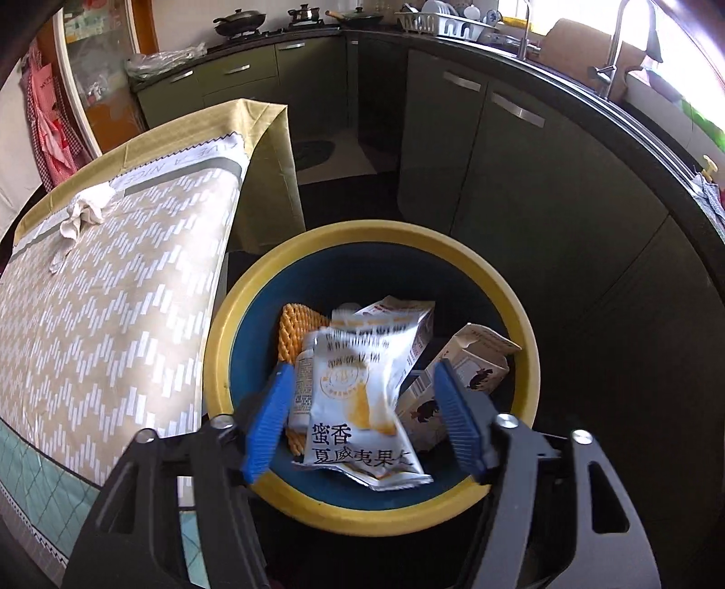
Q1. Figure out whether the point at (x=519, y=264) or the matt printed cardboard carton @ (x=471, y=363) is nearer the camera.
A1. the matt printed cardboard carton @ (x=471, y=363)

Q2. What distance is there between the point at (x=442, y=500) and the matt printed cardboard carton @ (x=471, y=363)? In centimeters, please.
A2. 8.8 centimeters

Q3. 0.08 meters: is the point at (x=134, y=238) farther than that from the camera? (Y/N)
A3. Y

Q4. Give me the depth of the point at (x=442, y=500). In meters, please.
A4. 0.124 meters

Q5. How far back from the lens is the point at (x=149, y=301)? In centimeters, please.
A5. 14.1 centimeters

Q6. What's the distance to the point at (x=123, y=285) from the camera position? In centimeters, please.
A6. 14.9 centimeters

